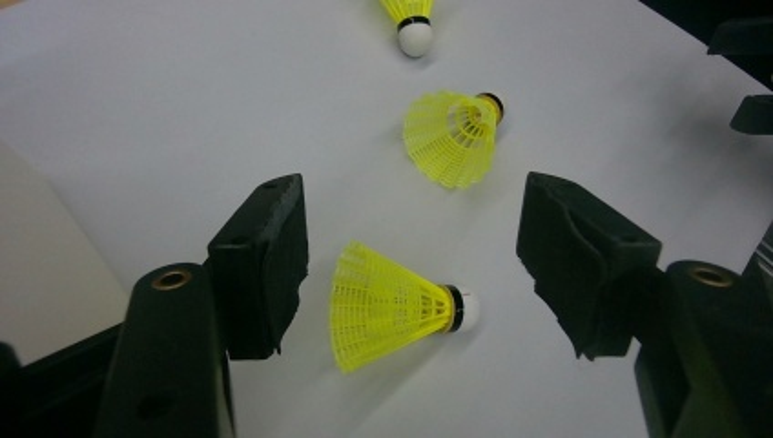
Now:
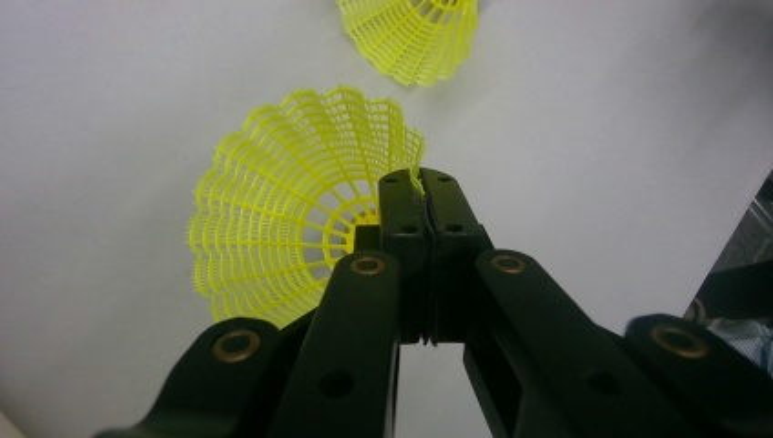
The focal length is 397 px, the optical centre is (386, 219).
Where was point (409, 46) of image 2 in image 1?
[450, 162]
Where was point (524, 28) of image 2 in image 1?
[531, 147]
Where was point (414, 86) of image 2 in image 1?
[455, 188]
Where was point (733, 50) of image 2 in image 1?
[700, 156]
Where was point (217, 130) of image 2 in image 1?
[326, 218]
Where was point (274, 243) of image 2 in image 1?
[362, 292]
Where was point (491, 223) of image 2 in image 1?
[517, 283]
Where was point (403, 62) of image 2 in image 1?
[447, 173]
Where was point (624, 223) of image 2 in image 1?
hidden
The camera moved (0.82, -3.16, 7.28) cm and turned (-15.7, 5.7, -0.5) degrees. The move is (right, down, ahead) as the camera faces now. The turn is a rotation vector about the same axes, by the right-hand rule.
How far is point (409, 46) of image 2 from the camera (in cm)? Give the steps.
In image 1: (450, 162)
Lens distortion: small
With the camera's turn undone = (450, 162) rotated by (15.7, -5.7, 0.5) degrees = (414, 45)
Parallax in x = 414 − 409 = 5 px, too small to triangulate
Depth ≈ 19.0 cm
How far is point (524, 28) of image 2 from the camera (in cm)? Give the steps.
In image 1: (531, 147)
Lens distortion: small
With the camera's turn undone = (531, 147) rotated by (15.7, -5.7, 0.5) degrees = (500, 31)
Parallax in x = 500 − 524 = -24 px
Pixels from centre = 500 − 386 = 114 px
Depth = (focal length × move right − pixels from centre × move ahead) ÷ parallax = (397 × 0.82 − 114 × 7.28) ÷ (-24) = (325.54 − 829.92) ÷ (-24) = -504.38 ÷ (-24) = 21.0 cm
